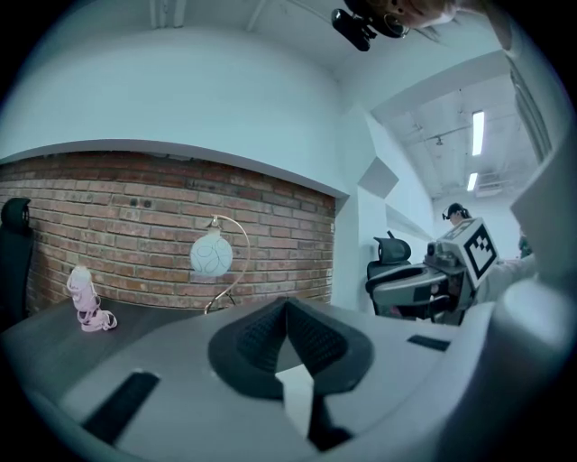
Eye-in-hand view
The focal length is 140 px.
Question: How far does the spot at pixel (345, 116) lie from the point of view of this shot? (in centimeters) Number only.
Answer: 85.0

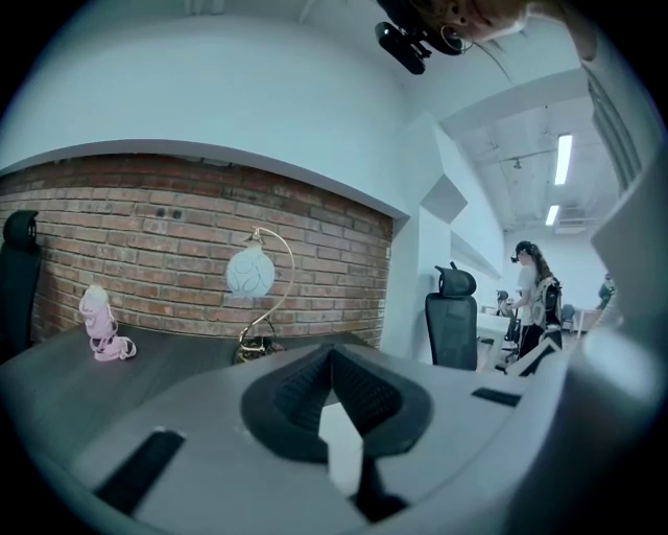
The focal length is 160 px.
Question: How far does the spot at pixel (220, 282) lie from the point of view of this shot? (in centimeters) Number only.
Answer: 50.6

